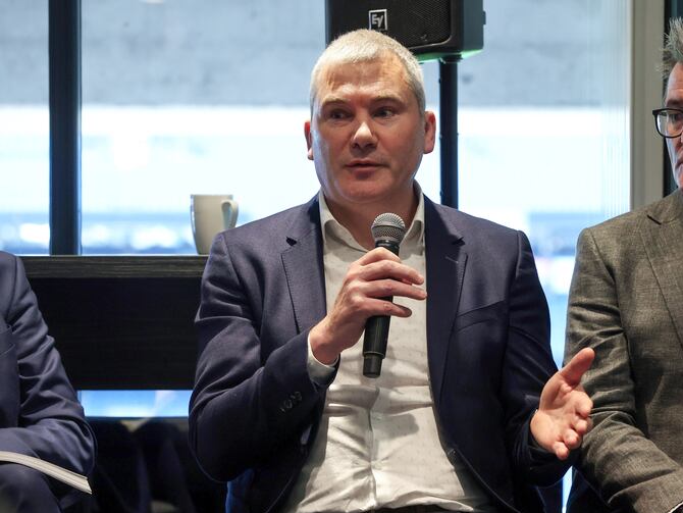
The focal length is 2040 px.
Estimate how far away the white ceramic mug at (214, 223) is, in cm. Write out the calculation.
Edges: (206, 194), (206, 255)
Real size ≈ 17.5 cm
Size in the image = 255 − 194 = 61 px
Depth = focal length × real size / size in the image = 2040 × 17.5 / 61 = 585.2 cm
